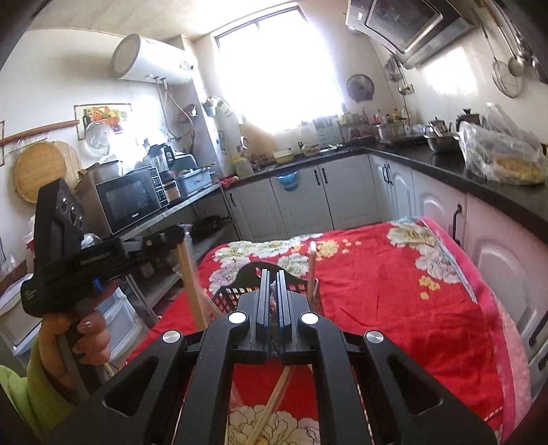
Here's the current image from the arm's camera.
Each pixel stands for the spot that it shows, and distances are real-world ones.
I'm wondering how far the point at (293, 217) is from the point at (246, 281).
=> About 1.5 m apart.
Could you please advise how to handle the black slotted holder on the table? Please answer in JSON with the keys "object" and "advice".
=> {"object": "black slotted holder", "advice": "Grip it firmly by its sides, keep it upright so the utensils do not fall out, and set it down gently."}
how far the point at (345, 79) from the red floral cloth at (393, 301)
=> That's roughly 2.2 m.
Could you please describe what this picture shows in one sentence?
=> A kitchen with white cabinets and dark countertops is seen from above a table with a red floral cloth, where a black slotted holder with utensils stands near black gripper parts and a person's hand is visible at the left.
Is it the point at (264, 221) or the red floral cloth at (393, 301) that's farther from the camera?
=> The point at (264, 221) sits farther back.
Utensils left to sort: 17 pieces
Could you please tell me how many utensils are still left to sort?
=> 17 pieces
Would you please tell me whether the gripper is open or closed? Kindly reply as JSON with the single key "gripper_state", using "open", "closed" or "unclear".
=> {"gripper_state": "unclear"}
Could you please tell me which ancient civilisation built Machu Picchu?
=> The Inca civilisation
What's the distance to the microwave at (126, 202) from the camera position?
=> The depth is 0.9 m.
